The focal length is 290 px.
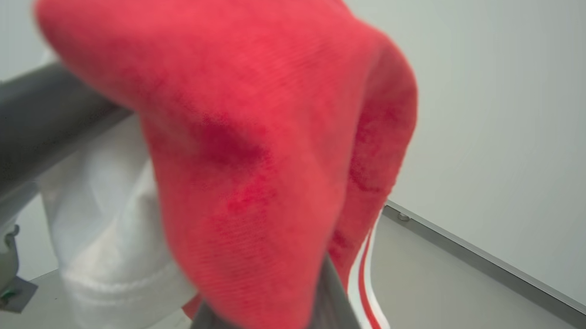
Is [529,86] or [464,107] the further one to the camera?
[464,107]

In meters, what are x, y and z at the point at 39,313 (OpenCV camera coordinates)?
(-0.549, 0.326, 0.557)

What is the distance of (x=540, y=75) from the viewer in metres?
0.545

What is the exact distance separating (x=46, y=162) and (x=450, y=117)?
2.462 ft

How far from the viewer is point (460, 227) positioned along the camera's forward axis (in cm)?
74.8

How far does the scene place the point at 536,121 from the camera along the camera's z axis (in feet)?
1.879

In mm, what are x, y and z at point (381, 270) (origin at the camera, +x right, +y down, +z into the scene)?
(228, 276, 771)

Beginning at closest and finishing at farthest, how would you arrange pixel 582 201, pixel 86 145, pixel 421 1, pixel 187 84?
pixel 187 84
pixel 86 145
pixel 582 201
pixel 421 1

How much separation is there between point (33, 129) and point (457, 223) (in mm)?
845

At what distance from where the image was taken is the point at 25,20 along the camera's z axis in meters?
0.435

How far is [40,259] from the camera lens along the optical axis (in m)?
0.597

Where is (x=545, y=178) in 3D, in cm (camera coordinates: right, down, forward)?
(48.6, 2.7, 59.0)

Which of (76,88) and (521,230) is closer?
(76,88)

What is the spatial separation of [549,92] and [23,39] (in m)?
0.935

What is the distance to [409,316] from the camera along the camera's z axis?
2.183 feet

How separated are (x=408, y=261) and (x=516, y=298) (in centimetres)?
24.5

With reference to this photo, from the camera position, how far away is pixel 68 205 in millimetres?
79

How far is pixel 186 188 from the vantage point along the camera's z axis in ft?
0.195

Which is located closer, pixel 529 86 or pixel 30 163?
pixel 30 163

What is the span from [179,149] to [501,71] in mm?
699

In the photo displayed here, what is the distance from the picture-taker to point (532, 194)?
615mm

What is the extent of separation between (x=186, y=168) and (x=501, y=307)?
87.6cm

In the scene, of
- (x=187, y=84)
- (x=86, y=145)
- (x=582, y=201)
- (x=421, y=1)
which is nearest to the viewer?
(x=187, y=84)
